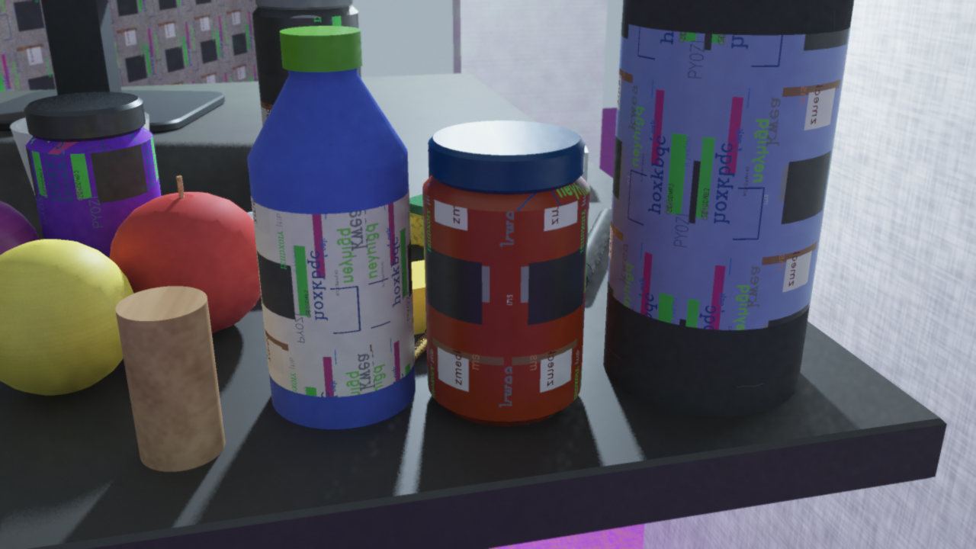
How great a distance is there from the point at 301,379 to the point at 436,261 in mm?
73

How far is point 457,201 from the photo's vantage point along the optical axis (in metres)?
0.33

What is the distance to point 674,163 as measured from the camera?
344 mm

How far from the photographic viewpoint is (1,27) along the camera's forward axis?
3.19m

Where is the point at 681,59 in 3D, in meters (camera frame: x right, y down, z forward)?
(0.071, -0.079, 0.330)

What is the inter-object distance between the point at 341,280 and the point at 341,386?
46mm

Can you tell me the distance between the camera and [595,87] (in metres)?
2.83

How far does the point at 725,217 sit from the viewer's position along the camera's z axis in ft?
1.13

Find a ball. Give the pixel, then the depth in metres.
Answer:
(59, 316), 0.358 metres

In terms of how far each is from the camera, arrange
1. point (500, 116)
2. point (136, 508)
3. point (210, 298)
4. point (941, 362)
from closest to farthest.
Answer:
1. point (136, 508)
2. point (210, 298)
3. point (941, 362)
4. point (500, 116)

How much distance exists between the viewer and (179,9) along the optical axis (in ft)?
13.53

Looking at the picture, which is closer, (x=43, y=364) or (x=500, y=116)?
(x=43, y=364)

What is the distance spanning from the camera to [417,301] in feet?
1.45

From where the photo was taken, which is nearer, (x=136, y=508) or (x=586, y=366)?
(x=136, y=508)

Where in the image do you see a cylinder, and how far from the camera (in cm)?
(171, 377), 32.4 cm

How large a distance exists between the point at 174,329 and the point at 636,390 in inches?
7.51

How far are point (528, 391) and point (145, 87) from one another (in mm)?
890

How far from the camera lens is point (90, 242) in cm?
45.6

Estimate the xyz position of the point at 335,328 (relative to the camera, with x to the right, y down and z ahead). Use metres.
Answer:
(-0.059, 0.021, 0.349)
